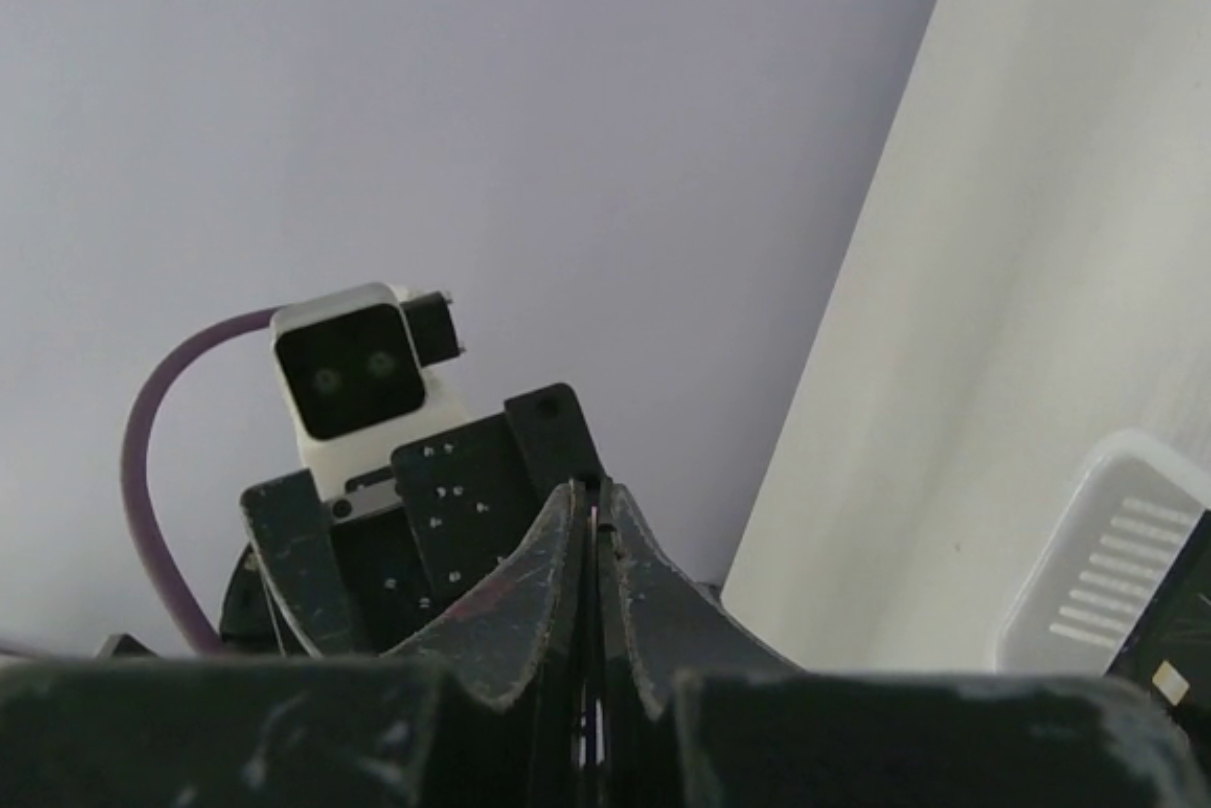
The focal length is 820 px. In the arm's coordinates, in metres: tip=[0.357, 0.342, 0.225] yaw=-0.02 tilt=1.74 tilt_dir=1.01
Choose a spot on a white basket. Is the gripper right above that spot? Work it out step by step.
White basket: at (1140, 501)
Spot straight below the gripper: right of the picture
Error right in the picture ~ 0.008 m (measured in the arm's xy plane; from this camera angle, the point appears left of the landing spot)
Error up in the picture ~ 0.100 m
Picture right, in the arm's axes = (cos(yaw), sin(yaw)) = (cos(-0.02), sin(-0.02)) = (1.000, -0.020)
Picture up, in the arm's axes = (-sin(yaw), cos(yaw)) = (0.020, 1.000)
Move = error right * picture right + error up * picture up = 0.008 * (1.000, -0.020) + 0.100 * (0.020, 1.000) = (0.010, 0.100) m
New position = tip + move = (0.357, 0.342) + (0.010, 0.100) = (0.367, 0.442) m
Distance to move = sqrt(0.010**2 + 0.100**2) = 0.100 m
Lined up (within 0.02 m)? 0.100 >= 0.02, so no
